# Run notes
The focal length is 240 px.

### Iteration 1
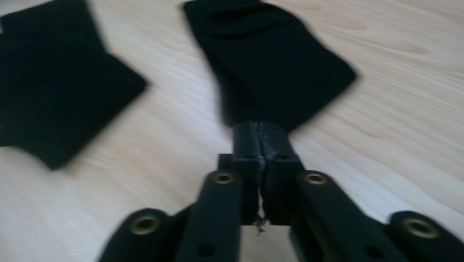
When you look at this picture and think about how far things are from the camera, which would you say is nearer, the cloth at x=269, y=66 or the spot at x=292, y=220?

spot at x=292, y=220

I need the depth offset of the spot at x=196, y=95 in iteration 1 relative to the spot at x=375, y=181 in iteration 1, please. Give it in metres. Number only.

0.031

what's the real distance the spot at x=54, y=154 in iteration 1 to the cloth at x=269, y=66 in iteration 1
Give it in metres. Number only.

0.152


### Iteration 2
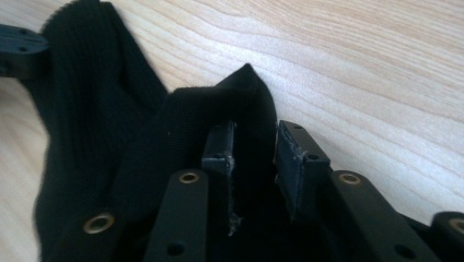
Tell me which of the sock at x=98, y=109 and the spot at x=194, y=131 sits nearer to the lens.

spot at x=194, y=131

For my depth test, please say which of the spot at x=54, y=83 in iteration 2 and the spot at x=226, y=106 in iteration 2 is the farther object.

spot at x=54, y=83 in iteration 2

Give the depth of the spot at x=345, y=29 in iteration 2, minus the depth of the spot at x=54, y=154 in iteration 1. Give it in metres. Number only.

-0.022

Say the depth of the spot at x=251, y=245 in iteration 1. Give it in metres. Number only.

0.121

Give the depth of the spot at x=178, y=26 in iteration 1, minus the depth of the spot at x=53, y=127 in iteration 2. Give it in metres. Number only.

0.089

